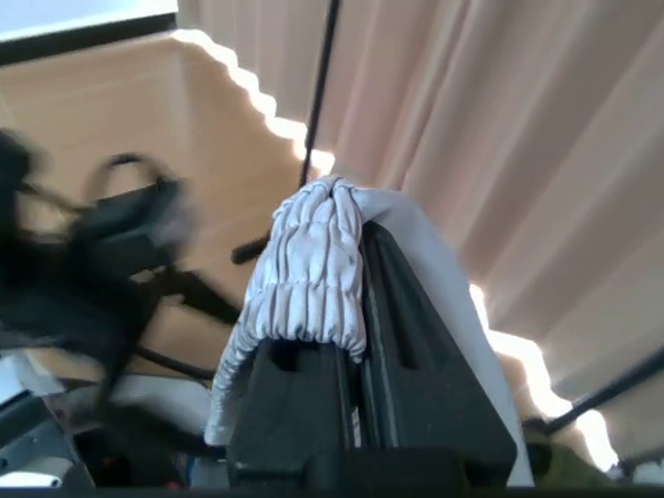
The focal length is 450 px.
Can you tell how far point (x=26, y=43) is from the camera?
approx. 1.65 m
How far into the scene is point (x=576, y=213), counting from the camera?
approx. 0.92 m
Next: point (x=379, y=139) or point (x=31, y=44), which is closer to the camera?
point (x=379, y=139)
Point (x=0, y=418) is how far from the camera?
approx. 0.40 m
Which one is deeper in the image, point (x=183, y=157) or point (x=630, y=26)?
point (x=183, y=157)
Give me the direct distance from point (x=26, y=43) to point (x=379, y=139).
approx. 1.46 m
